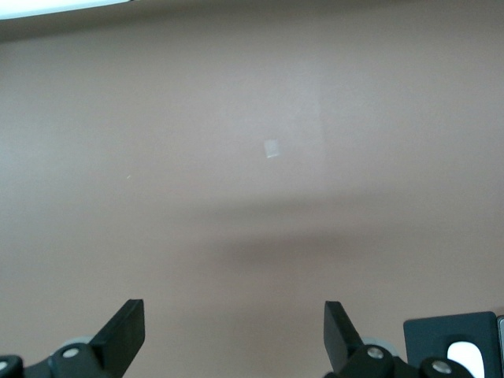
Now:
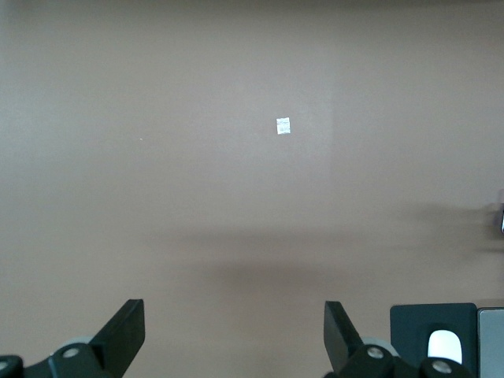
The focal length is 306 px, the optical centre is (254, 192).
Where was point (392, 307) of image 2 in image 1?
[406, 321]
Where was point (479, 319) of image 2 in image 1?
[500, 328]
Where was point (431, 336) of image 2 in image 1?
[449, 348]
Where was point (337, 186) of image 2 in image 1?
[338, 202]
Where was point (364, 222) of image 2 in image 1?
[369, 237]
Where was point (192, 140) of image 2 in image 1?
[184, 168]
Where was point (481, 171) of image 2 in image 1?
[492, 173]
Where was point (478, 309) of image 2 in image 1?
[497, 318]
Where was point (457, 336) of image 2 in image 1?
[477, 347]
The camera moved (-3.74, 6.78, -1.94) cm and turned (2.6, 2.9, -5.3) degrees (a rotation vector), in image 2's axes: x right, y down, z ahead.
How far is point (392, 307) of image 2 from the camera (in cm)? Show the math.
In image 1: (406, 321)
Lens distortion: small
With the camera's turn undone = (406, 321) rotated by (-2.6, -2.9, 5.3) degrees = (377, 347)
Shift in y = 347 - 307 = 40 px
Pixels from centre = 347 - 192 = 155 px
Depth = (focal length · move down - pixels from centre · move ahead) / shift = (306 · 6.78 - 155 · (-1.94)) / 40 = (2074.68 - (-300.7)) / 40 = 2375.38 / 40 = 59.4 cm
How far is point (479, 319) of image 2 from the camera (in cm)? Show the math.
In image 1: (500, 328)
Lens distortion: small
With the camera's turn undone = (500, 328) rotated by (-2.6, -2.9, 5.3) degrees = (467, 361)
Shift in y = 361 - 319 = 42 px
Pixels from centre = 361 - 192 = 169 px
Depth = (focal length · move down - pixels from centre · move ahead) / shift = (306 · 6.78 - 169 · (-1.94)) / 42 = (2074.68 - (-327.86)) / 42 = 2402.54 / 42 = 57.2 cm
